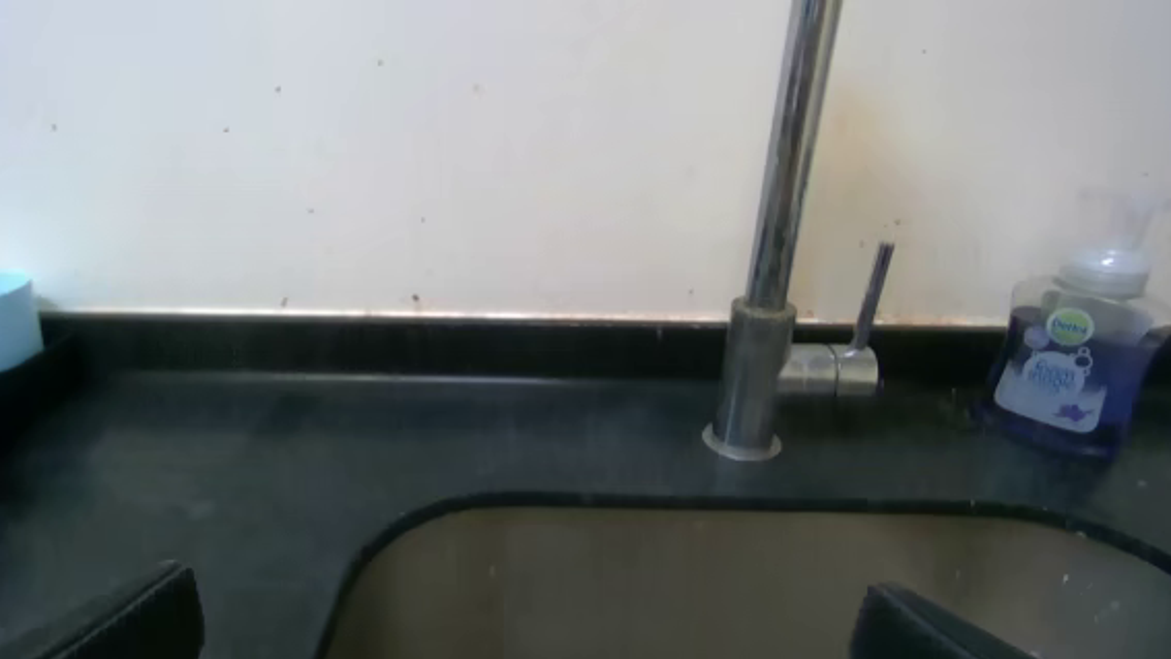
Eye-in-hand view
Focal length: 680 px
The length of the soap bottle is about 13.7 centimeters.
The distance of the faucet located at (773, 368) from the soap bottle located at (1089, 327) is about 20.5 centimeters.
The faucet lies at roughly 40.8 centimeters from the camera.
